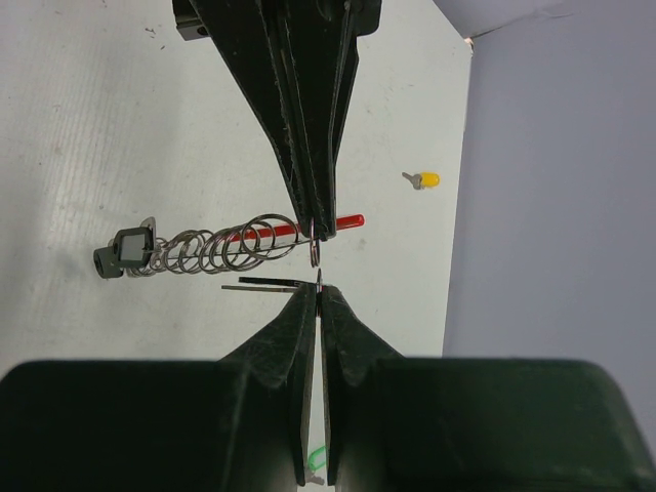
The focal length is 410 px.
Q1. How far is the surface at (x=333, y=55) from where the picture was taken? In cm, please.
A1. 11.3 centimeters.

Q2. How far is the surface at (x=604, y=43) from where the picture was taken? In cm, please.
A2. 66.4 centimeters.

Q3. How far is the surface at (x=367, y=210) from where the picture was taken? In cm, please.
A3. 58.1 centimeters.

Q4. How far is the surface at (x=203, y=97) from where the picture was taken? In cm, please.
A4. 39.9 centimeters.

